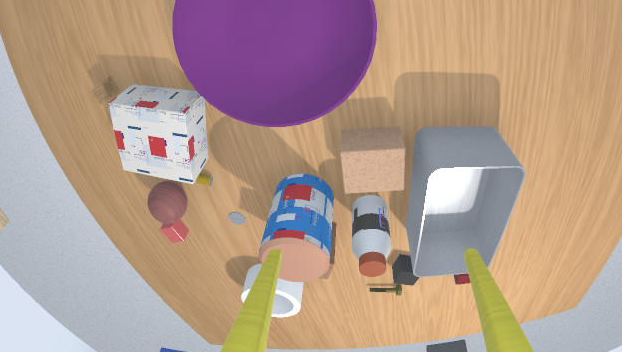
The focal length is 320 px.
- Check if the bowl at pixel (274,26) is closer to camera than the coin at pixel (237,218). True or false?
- true
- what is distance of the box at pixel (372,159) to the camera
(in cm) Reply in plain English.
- The estimated depth of the box at pixel (372,159) from the camera is 30.7cm.
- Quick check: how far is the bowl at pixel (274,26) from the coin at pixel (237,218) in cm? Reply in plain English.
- Straight-line distance, the bowl at pixel (274,26) to the coin at pixel (237,218): 26.9cm.
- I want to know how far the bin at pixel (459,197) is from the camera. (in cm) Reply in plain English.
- The bin at pixel (459,197) lies at roughly 37.9cm from the camera.
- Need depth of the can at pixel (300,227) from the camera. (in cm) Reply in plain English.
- The distance from the camera to the can at pixel (300,227) is 31.1cm.
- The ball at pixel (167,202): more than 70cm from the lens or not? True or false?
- false
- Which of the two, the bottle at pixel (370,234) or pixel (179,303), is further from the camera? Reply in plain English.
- Looking at the bottle at pixel (370,234) and pixel (179,303), the one further back is pixel (179,303).
